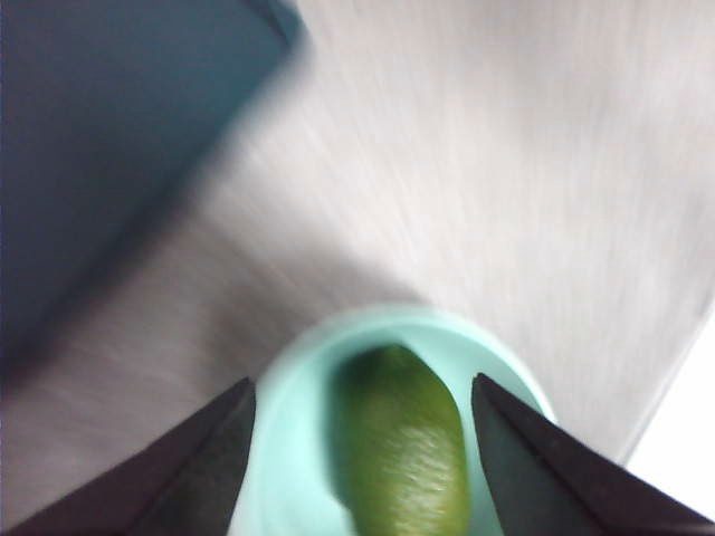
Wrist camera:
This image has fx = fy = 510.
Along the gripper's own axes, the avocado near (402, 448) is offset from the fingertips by 0.013 metres to the right, 0.056 metres down and 0.046 metres forward.
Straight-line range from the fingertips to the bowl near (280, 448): 0.102 metres.
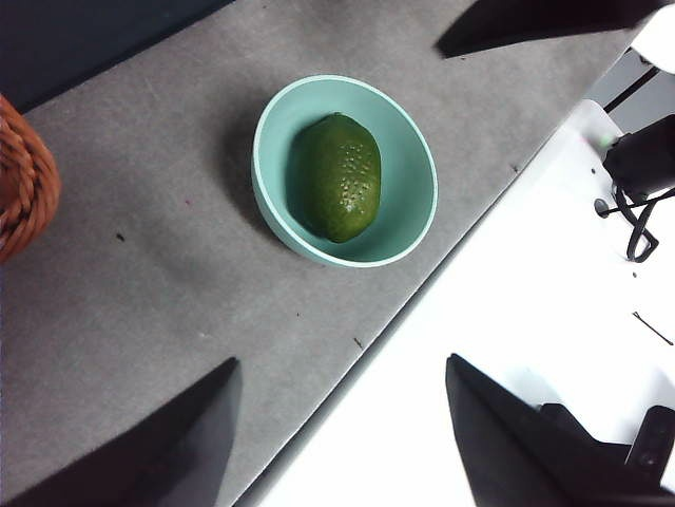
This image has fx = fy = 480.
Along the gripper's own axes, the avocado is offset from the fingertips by 0.007 metres to the left, 0.015 metres up and 0.177 metres forward.
